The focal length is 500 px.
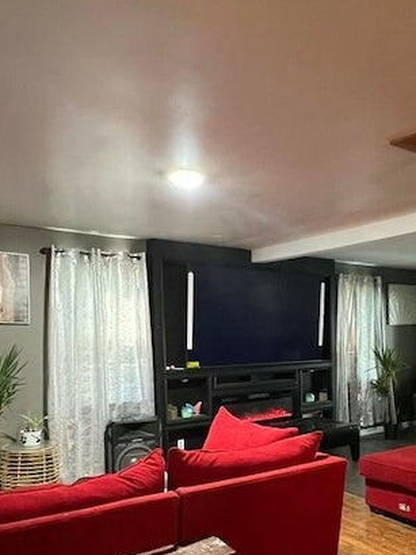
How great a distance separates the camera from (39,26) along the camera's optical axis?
67.9 inches

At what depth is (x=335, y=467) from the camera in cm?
229

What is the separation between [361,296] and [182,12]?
5.24 m

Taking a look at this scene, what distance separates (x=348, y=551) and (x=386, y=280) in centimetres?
448

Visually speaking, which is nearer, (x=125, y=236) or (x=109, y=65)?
(x=109, y=65)

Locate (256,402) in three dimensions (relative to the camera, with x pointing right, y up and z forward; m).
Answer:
(0.54, -1.39, 5.31)

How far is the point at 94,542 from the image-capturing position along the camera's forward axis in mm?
1755

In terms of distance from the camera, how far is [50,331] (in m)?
4.53

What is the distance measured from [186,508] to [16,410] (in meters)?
2.87

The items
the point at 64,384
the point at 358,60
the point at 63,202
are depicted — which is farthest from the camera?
the point at 64,384

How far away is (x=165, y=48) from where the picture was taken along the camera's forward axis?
70.7 inches

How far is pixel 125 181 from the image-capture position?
3197mm

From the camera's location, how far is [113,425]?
14.8ft

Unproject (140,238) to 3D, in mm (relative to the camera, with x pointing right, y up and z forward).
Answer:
(-610, 324, 5028)

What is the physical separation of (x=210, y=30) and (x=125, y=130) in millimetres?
860

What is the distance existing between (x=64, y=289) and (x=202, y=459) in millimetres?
2875

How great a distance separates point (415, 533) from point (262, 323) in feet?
9.19

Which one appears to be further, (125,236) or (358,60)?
(125,236)

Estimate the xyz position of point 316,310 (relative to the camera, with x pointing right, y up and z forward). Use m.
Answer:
(1.30, -0.41, 5.82)

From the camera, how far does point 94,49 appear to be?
5.99ft

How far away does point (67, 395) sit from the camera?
178 inches

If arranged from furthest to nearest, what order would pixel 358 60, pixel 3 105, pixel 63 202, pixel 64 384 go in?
pixel 64 384, pixel 63 202, pixel 3 105, pixel 358 60

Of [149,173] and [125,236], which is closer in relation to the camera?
[149,173]
